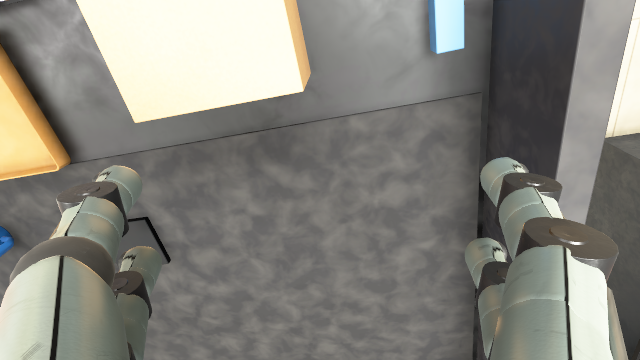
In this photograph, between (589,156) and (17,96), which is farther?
(17,96)

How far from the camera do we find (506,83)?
16.31 inches

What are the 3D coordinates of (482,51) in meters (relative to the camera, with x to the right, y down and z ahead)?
(0.225, -0.178, 0.448)

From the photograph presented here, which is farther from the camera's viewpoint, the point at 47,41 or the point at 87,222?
the point at 47,41

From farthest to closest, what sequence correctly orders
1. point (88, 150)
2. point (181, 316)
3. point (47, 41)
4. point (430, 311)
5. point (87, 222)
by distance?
point (181, 316) → point (430, 311) → point (88, 150) → point (47, 41) → point (87, 222)

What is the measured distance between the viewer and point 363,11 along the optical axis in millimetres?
433

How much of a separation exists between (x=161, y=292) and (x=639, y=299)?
171.3 centimetres

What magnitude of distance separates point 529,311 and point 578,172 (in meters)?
0.362

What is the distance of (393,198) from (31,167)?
2.103ft

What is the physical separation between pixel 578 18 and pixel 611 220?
1514 millimetres

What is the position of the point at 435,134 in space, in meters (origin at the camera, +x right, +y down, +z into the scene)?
(0.179, -0.071, 0.502)

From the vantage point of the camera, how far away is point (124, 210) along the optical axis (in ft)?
0.359

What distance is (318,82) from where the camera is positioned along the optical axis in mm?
480

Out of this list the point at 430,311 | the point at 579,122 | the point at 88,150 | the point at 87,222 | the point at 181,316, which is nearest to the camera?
the point at 87,222

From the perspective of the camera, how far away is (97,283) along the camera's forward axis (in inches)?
2.53

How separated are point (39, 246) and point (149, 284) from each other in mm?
59

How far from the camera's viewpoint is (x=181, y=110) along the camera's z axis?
39.8 cm

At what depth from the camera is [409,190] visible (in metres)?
0.552

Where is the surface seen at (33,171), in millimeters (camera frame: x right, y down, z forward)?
(-493, -15, 557)

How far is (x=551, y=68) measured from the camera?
1.041 ft

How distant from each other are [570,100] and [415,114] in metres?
0.211

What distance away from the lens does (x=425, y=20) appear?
1.423ft

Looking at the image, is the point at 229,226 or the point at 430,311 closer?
the point at 229,226
